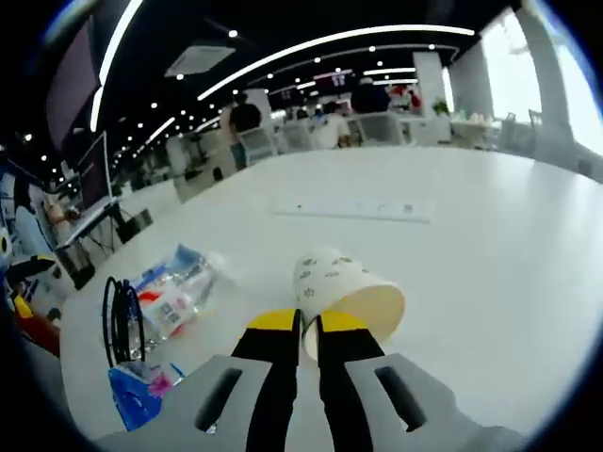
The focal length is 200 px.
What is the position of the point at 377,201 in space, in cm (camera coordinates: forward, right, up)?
(32.9, 12.5, 3.5)

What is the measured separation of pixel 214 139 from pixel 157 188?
12.568ft

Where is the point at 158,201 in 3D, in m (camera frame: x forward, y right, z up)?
(1.558, -1.418, 0.207)

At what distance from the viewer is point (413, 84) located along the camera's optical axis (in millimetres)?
3692

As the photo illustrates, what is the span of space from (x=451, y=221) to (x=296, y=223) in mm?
241

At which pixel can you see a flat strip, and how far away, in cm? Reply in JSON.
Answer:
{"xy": [353, 209], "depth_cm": 32.2}

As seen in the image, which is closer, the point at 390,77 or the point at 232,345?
the point at 232,345

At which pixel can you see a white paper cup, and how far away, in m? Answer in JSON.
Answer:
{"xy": [344, 282], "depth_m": 0.108}

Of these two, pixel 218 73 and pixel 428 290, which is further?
pixel 218 73

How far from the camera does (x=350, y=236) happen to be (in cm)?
25.9

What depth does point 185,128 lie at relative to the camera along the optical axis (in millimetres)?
4210

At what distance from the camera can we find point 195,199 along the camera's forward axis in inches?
25.07

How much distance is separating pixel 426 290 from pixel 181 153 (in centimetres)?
570.5

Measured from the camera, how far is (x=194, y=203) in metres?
0.58

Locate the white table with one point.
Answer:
[490,245]

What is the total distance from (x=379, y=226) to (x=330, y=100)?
3008 mm

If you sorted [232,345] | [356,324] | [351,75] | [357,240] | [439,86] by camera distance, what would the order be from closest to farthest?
[356,324] → [232,345] → [357,240] → [351,75] → [439,86]

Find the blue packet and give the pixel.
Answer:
(137, 391)

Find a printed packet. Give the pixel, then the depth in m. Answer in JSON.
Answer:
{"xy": [174, 287], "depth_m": 0.160}

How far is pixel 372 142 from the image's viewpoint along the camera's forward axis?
1.75m

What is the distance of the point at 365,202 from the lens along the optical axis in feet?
1.10

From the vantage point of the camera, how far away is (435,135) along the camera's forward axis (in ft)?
7.02

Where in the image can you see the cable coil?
[118, 319]
